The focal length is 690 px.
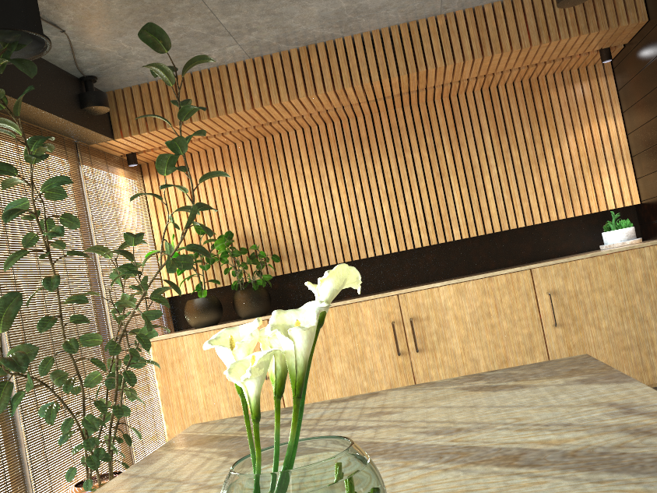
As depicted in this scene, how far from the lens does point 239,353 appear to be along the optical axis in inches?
47.4

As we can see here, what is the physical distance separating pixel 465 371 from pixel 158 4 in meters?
3.95

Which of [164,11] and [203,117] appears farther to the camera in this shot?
[203,117]

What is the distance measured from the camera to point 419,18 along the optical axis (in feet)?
19.1

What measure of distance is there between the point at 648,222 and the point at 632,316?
1.06 meters

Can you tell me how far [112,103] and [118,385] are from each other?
8.33 feet

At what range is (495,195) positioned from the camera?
6.82m

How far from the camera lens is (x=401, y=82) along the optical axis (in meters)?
6.07

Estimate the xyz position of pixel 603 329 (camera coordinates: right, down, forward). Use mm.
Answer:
(2451, 735, 6064)

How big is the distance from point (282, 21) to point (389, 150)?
205cm

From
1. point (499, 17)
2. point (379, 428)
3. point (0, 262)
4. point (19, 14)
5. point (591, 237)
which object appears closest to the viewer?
point (379, 428)

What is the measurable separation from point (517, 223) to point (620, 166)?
44.5 inches

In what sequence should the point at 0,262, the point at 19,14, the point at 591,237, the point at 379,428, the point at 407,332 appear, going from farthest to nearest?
1. the point at 591,237
2. the point at 407,332
3. the point at 0,262
4. the point at 19,14
5. the point at 379,428

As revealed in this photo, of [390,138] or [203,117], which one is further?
[390,138]

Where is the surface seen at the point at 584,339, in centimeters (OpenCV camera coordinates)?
(229, 83, 609)

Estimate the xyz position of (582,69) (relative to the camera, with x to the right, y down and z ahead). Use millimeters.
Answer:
(2501, -1738, 6742)

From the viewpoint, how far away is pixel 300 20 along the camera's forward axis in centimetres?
539

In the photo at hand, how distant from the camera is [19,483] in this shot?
4.31 metres

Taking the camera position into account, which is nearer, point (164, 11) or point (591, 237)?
point (164, 11)

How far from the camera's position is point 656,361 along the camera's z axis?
600cm

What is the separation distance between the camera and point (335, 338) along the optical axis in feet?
20.9

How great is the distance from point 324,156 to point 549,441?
571 cm

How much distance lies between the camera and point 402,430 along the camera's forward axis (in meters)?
2.24
